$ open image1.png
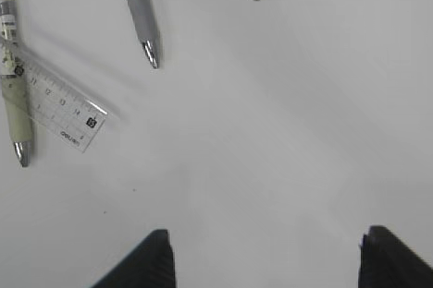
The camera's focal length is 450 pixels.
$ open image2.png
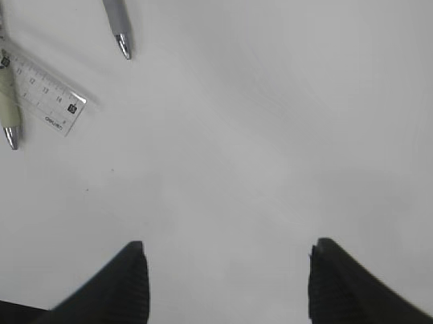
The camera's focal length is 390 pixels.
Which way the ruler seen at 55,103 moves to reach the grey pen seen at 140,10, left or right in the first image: right.
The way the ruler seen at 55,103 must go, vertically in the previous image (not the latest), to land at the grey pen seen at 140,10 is up.
